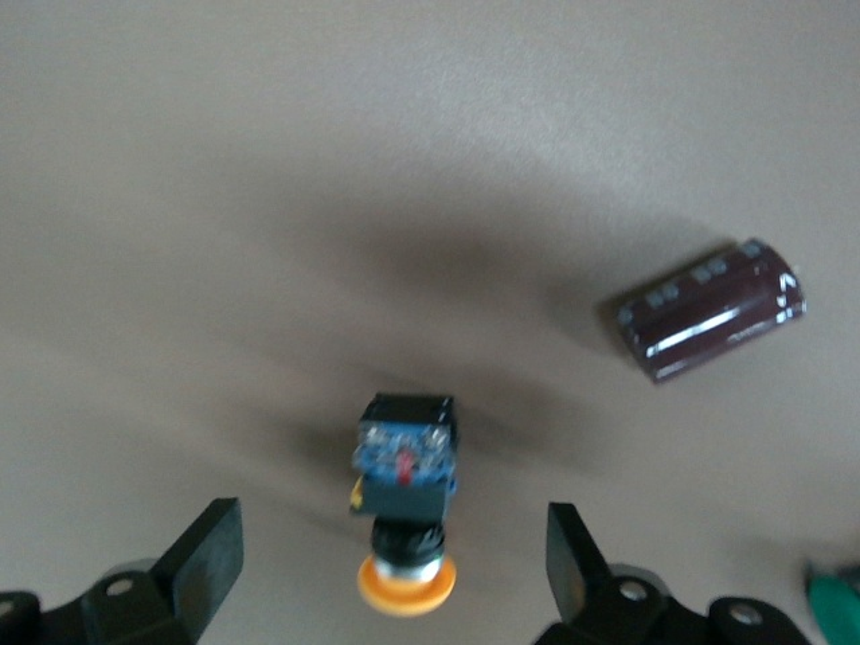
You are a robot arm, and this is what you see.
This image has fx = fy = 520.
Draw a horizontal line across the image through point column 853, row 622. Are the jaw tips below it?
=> Nope.
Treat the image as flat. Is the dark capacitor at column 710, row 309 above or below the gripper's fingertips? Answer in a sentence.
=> The dark capacitor at column 710, row 309 appears above the gripper's fingertips in the image.
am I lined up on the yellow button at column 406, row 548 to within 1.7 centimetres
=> Nope
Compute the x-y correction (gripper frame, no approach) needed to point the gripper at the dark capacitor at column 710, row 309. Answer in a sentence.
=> You'd move 9.8 centimetres to the right and 6.4 centimetres up.
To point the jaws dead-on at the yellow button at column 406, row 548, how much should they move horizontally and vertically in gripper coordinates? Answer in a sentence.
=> In the tool frame, pointing the fingers straight at the yellow button at column 406, row 548 calls for a shift of 0.1 centimetres to the right and 2.8 centimetres down.
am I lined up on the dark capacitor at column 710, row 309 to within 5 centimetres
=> Nope
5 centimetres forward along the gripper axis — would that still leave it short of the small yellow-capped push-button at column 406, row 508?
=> Nope
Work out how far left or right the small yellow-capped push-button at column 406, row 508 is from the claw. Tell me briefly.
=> Close to 0.1 centimetres to the right.
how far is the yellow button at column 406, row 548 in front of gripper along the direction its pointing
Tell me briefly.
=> Looks like 2.8 centimetres.
